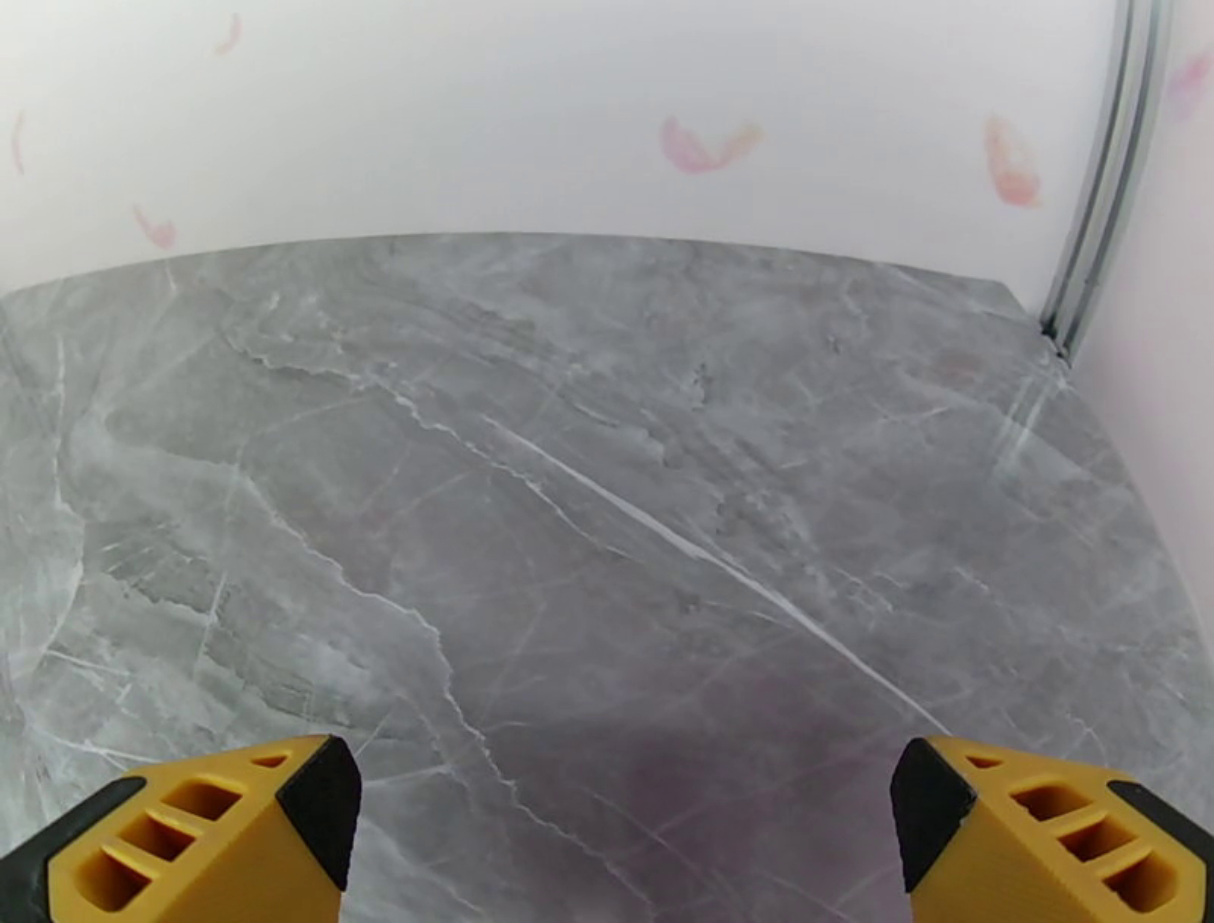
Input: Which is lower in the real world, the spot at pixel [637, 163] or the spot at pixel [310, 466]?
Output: the spot at pixel [310, 466]
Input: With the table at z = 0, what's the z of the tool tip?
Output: 0.093 meters
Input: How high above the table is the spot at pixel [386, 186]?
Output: 0.039 meters
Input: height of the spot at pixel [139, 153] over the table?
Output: 0.110 meters
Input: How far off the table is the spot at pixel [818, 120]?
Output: 0.100 meters
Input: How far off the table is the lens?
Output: 0.191 meters
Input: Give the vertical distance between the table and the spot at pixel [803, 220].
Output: 0.024 meters
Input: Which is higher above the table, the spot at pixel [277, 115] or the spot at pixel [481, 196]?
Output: the spot at pixel [277, 115]
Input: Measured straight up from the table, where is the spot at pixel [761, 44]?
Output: 0.149 meters
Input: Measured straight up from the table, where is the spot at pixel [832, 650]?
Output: 0.000 meters
